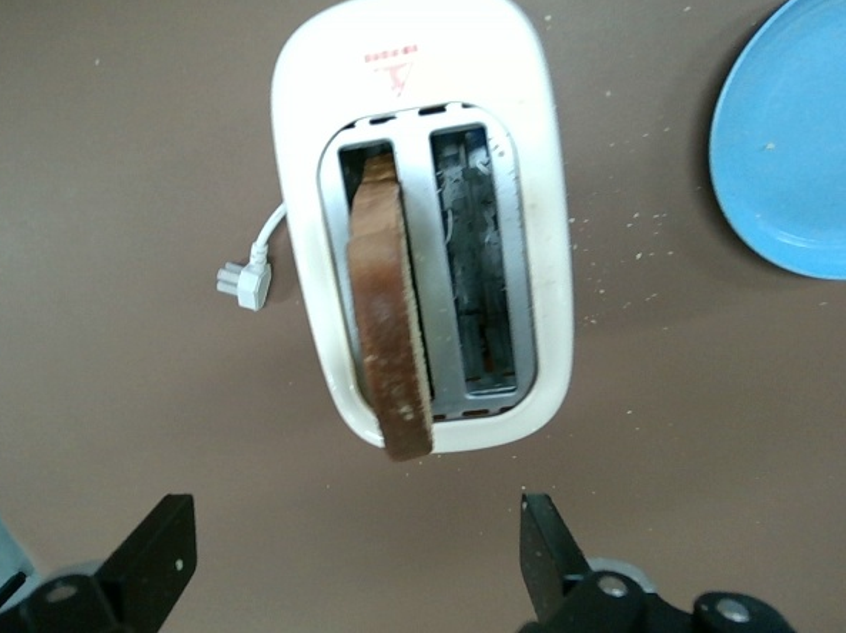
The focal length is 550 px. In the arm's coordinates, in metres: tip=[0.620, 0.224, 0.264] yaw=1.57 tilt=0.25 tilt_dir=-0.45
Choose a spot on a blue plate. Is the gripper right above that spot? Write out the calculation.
Blue plate: pixel (778, 140)
Where the gripper would land: (379, 428)
Error right in the image ~ 0.242 m
Error up in the image ~ 0.091 m
Image right, in the arm's axes = (cos(yaw), sin(yaw)) = (cos(1.57), sin(1.57)) = (0.001, 1.000)
Image up, in the arm's axes = (-sin(yaw), cos(yaw)) = (-1.000, 0.001)
Move = error right * image right + error up * image up = 0.242 * (0.001, 1.000) + 0.091 * (-1.000, 0.001) = (-0.091, 0.242) m
Goal = tip + move = (0.620, 0.224) + (-0.091, 0.242) = (0.529, 0.466) m
Length of the move = sqrt((-0.091)**2 + 0.242**2) = 0.259 m
Lined up (within 0.02 m)? 0.259 >= 0.02, so no
